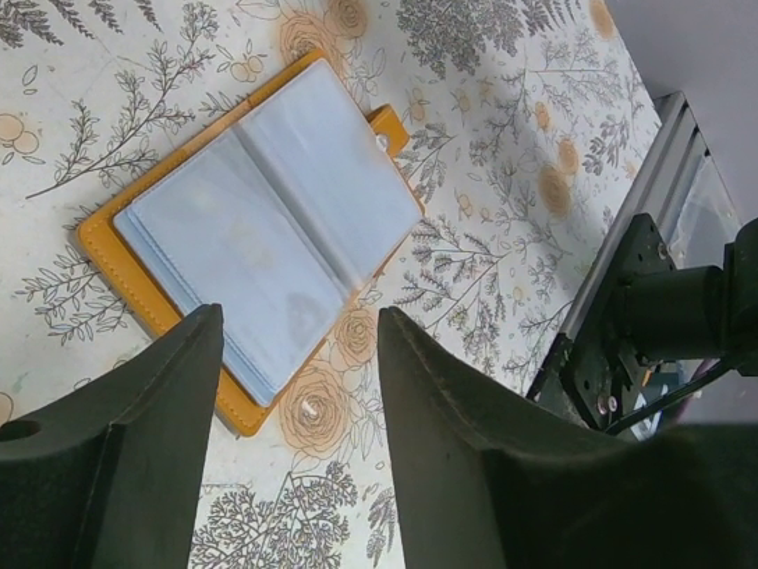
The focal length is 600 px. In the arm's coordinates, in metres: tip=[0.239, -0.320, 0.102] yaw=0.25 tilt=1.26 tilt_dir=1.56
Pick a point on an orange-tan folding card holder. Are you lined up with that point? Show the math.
Orange-tan folding card holder: pixel (107, 248)
Going straight down, the gripper lands at: (146, 349)
Error right in the image ~ -0.019 m
Error up in the image ~ 0.033 m
Image right, in the arm's axes = (cos(yaw), sin(yaw)) = (cos(0.25), sin(0.25)) = (0.969, 0.247)
Image up, in the arm's axes = (-sin(yaw), cos(yaw)) = (-0.247, 0.969)
Move = error right * image right + error up * image up = -0.019 * (0.969, 0.247) + 0.033 * (-0.247, 0.969) = (-0.027, 0.027) m
Target = tip + move = (0.239, -0.320) + (-0.027, 0.027) = (0.212, -0.293) m
Length of the move = sqrt((-0.027)**2 + 0.027**2) = 0.038 m
Lined up (within 0.02 m)? 0.038 >= 0.02, so no
